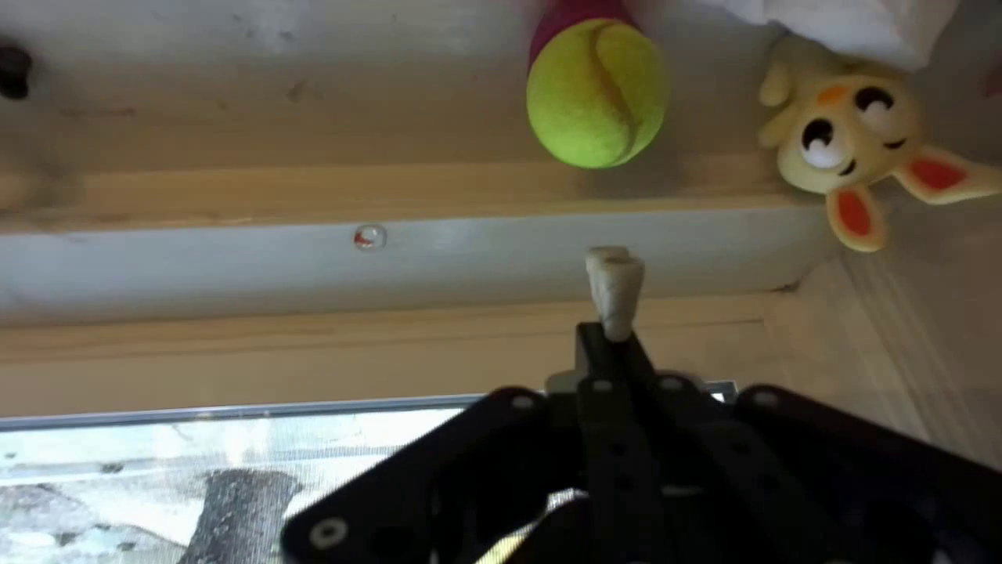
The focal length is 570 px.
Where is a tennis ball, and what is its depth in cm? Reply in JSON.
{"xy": [597, 95], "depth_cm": 23.9}
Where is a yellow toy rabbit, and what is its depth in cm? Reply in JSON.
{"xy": [849, 131], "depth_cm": 25.3}
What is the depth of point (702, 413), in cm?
11.6
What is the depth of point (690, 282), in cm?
35.4
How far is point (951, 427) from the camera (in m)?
0.28
